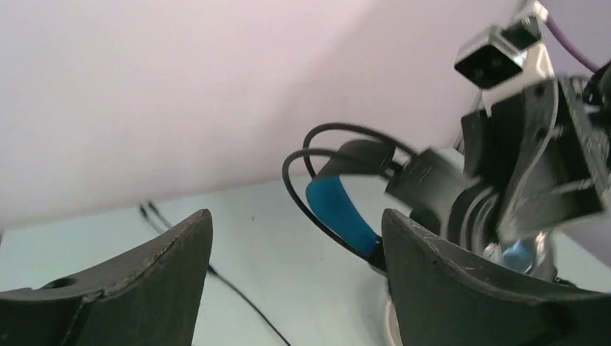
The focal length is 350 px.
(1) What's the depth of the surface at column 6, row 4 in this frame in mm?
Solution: 445
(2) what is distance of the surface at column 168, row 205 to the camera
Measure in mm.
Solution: 712
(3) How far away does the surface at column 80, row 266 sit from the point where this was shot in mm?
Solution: 577
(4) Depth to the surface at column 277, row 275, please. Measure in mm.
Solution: 612
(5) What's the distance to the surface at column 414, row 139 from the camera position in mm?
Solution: 973
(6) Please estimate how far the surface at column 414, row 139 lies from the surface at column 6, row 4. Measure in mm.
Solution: 875
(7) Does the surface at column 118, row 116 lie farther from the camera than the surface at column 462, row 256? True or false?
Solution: true
